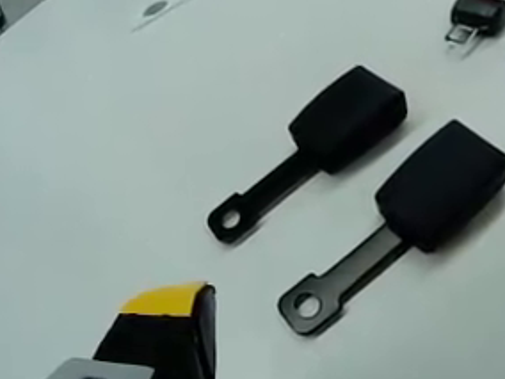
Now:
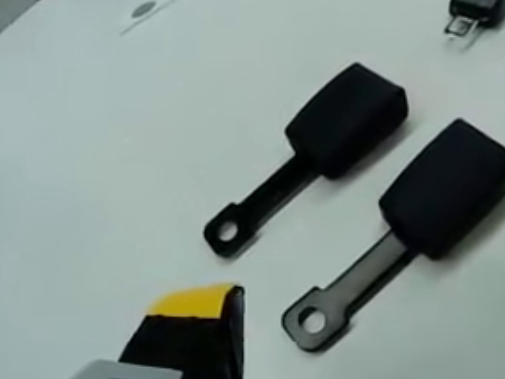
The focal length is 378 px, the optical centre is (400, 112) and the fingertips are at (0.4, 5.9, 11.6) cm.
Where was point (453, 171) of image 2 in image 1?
[446, 170]
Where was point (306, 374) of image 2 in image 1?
[300, 358]
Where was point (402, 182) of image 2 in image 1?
[397, 178]
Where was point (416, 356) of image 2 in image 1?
[406, 343]
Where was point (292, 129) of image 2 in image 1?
[295, 125]
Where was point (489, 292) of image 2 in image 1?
[479, 285]
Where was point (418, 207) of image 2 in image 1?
[412, 202]
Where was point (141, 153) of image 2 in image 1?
[149, 146]
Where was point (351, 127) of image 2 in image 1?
[351, 125]
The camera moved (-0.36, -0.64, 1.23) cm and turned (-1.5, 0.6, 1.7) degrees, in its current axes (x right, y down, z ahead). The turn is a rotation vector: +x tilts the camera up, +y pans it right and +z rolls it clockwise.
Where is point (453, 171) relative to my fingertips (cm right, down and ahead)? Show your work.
Match in image 1: (446, 170)
Lens distortion: too large to triangulate
Depth ≈ 20.6 cm
Right of the camera = (x − centre x) × depth ÷ focal length = (453 − 400) × 20.6 ÷ 378 = 2.9 cm
Down from the camera = (y − centre y) × depth ÷ focal length = (171 − 112) × 20.6 ÷ 378 = 3.2 cm
Offset = (right, down, depth) − fingertips = (2.9, 3.2, 20.6) − (0.4, 5.9, 11.6) = (2.5, -2.7, 9.0) cm
Between the fingers? no
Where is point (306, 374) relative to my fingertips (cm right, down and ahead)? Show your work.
Match in image 1: (300, 358)
Lens distortion: too large to triangulate
Depth ≈ 15.7 cm
Right of the camera ≈ -4.9 cm
Down from the camera ≈ 13.5 cm
Offset = (right, down, depth) − fingertips = (-4.9, 13.5, 15.7) − (0.4, 5.9, 11.6) = (-5.3, 7.6, 4.1) cm
Between the fingers? no
